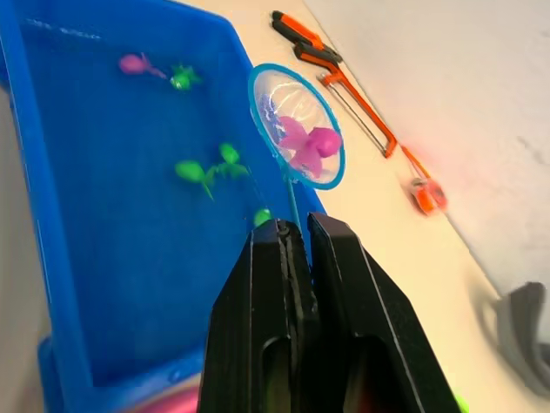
Let me know whether pixel x=31, y=151 is farther from the camera than 100 mm. Answer yes or no.
yes
Guess how far pixel x=156, y=244 is from the lens.
about 255 mm
Next: pixel x=294, y=79 or pixel x=178, y=242, which is closer to the camera?
pixel x=294, y=79
Which object lies further away from the lens, pixel x=26, y=110 or pixel x=289, y=28?
pixel x=289, y=28
How much distance separates the camera from pixel x=10, y=44?
about 201 mm
How long would a straight line from pixel x=178, y=242 to pixel x=10, y=44 be?
about 164 mm
